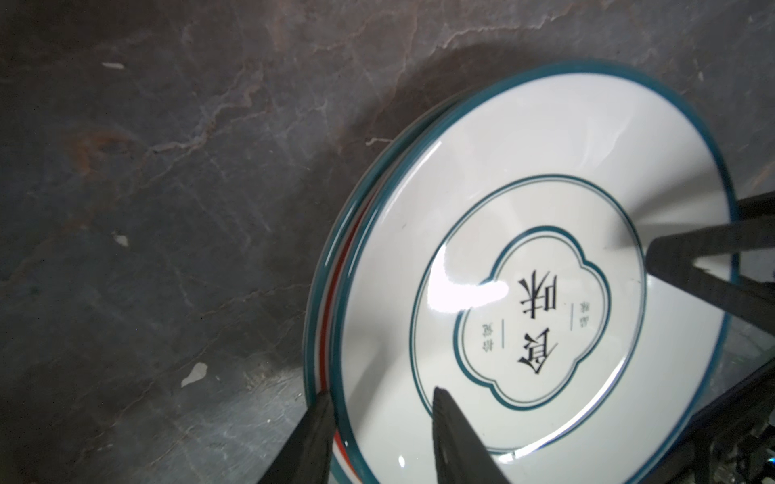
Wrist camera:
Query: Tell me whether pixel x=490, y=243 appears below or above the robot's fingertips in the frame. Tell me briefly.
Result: Pixel x=490, y=243 appears above the robot's fingertips in the frame.
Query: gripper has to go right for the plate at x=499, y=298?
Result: yes
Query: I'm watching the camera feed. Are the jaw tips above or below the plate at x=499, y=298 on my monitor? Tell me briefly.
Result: In the camera image, the jaw tips are below the plate at x=499, y=298.
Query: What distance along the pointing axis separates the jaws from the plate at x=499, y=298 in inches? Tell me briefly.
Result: Still 1.4 inches.
